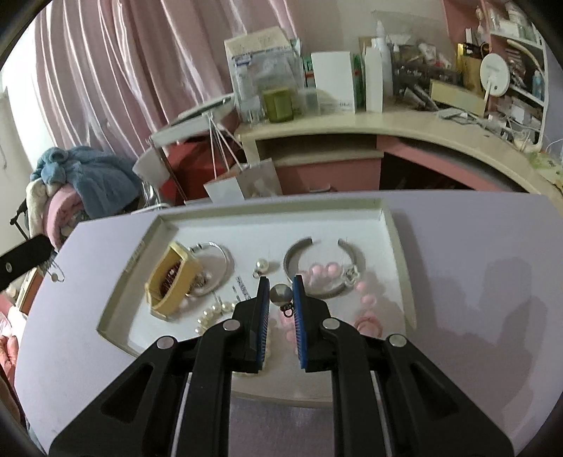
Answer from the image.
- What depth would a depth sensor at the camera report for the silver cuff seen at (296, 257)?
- about 21.3 centimetres
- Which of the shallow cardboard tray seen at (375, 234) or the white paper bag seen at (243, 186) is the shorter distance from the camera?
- the shallow cardboard tray
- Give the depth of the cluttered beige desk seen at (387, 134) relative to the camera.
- about 45.1 centimetres
